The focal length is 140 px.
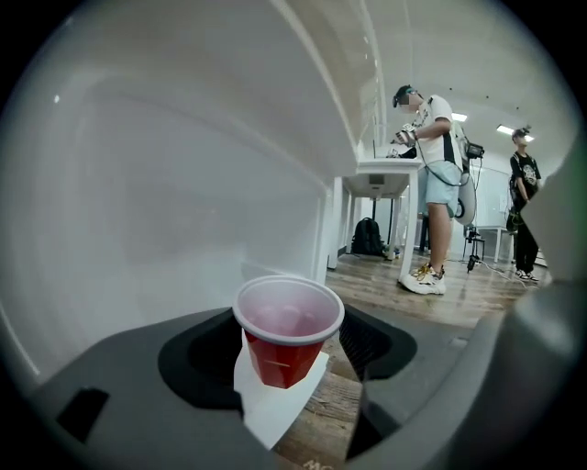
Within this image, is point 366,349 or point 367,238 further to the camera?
point 367,238

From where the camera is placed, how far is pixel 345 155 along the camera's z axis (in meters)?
0.14

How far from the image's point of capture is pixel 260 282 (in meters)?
0.09

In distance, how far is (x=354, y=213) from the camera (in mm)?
1640

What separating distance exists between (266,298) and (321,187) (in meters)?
0.15

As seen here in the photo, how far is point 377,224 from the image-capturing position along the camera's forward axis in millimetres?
1740

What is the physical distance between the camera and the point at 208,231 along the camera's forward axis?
21.2 centimetres

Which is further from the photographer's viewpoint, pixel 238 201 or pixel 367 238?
pixel 367 238

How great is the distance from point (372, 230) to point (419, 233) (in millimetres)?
2169

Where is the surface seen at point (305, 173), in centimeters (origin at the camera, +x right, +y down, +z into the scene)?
(1.4, -6.6, 14.1)

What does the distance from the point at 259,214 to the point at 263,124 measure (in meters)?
0.18

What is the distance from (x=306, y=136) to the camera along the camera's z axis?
0.353 ft

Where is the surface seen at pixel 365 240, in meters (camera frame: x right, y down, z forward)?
(0.951, 0.059, 1.687)

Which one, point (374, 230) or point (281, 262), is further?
point (374, 230)

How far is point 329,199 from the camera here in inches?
7.92

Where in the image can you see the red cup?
(286, 341)

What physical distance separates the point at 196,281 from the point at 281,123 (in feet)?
0.82

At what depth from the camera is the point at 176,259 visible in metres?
0.17
